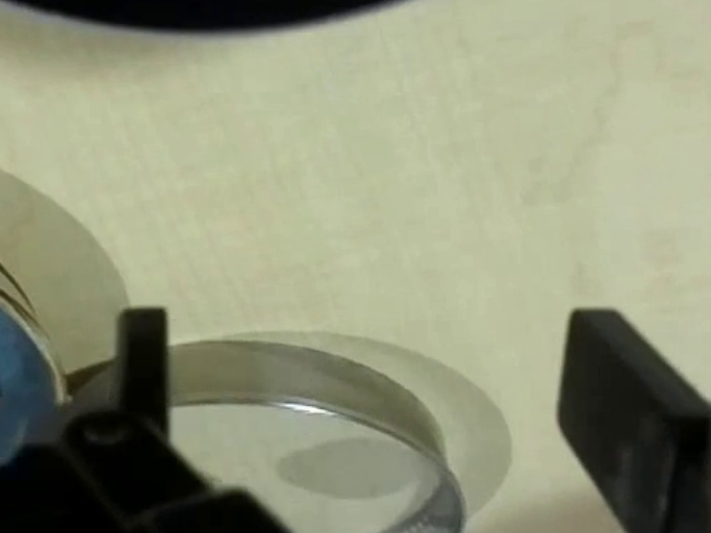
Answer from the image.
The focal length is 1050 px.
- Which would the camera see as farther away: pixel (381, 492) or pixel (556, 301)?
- Pixel (381, 492) lies farther out.
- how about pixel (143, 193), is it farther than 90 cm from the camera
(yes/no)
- no
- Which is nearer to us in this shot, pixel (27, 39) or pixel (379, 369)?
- Looks like pixel (27, 39).
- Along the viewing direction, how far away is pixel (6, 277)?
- I'd say 37.7 cm.
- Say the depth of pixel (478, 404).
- It's about 47.5 cm away.
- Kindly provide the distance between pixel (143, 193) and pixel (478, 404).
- Close to 19.0 cm.
